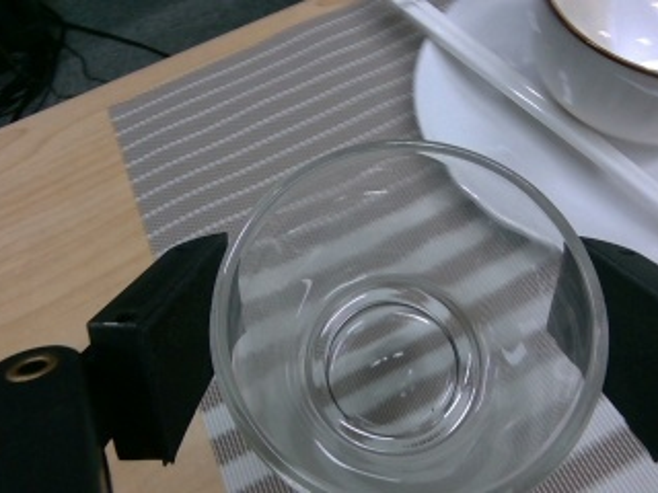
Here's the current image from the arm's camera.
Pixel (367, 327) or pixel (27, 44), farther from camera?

That would be pixel (27, 44).

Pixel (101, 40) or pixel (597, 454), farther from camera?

That would be pixel (101, 40).

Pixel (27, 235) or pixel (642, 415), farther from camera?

That would be pixel (27, 235).

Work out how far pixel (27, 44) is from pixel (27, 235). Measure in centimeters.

Best guess: 136.2 cm.

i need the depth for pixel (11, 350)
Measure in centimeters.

Close to 22.0 cm.

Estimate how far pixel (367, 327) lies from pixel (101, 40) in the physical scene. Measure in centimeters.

I'd say 141.0 cm.

